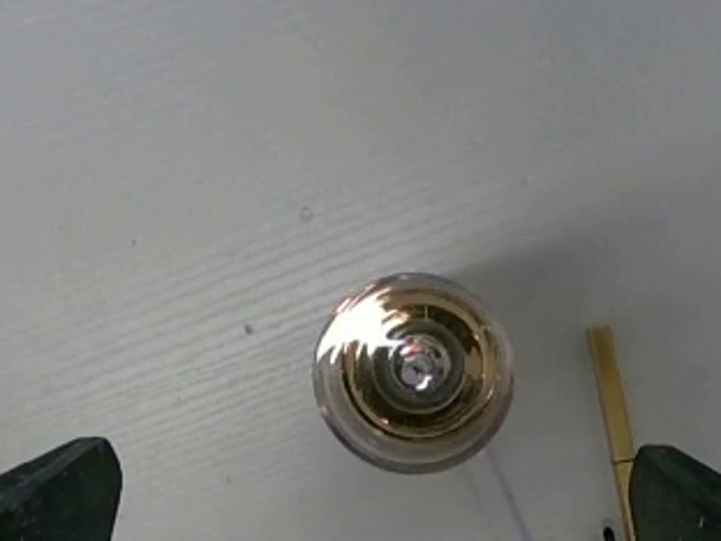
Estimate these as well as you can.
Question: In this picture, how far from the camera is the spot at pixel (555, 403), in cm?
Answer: around 26.0 cm

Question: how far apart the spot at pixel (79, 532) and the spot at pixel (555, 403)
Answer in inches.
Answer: around 6.4 in

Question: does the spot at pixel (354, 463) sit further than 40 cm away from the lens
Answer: nope

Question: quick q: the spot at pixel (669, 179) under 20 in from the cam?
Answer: yep

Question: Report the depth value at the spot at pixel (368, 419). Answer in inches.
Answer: around 6.8 in

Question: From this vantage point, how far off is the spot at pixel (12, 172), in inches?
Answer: around 11.1 in

